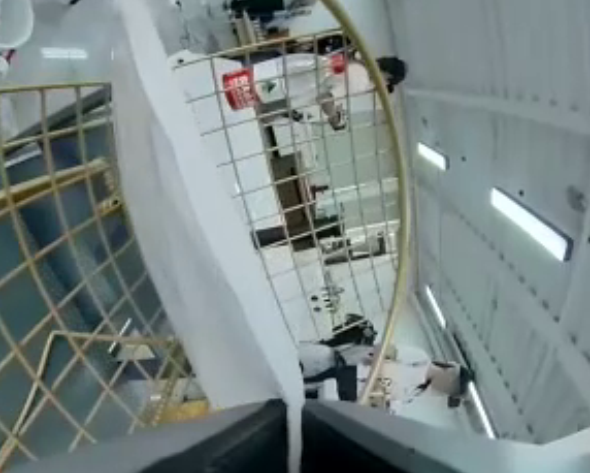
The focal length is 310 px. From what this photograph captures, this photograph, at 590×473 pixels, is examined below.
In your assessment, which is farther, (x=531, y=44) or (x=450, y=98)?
(x=450, y=98)

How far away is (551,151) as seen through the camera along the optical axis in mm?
2245

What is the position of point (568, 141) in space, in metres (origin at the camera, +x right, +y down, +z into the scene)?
(2.173, -0.778, 2.005)

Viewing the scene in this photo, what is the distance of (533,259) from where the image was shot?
9.284 ft

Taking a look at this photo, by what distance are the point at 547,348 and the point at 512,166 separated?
191.2 cm

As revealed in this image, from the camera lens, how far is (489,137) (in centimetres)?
323.7

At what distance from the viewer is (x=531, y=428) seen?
2856 millimetres

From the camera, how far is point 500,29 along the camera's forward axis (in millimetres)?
2425

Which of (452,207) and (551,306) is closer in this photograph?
(551,306)

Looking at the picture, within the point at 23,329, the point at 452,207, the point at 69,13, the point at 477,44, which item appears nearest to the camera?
the point at 23,329

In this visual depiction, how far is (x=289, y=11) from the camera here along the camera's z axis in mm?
4571

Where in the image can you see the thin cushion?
(178, 226)

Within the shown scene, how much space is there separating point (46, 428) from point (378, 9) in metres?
6.416

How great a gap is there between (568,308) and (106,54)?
152.95 inches

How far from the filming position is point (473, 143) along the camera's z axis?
12.026 ft

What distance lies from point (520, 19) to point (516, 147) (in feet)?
4.022

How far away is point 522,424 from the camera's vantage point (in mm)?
2978

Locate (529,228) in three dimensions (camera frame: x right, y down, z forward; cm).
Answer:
(198.5, -8.8, 231.9)
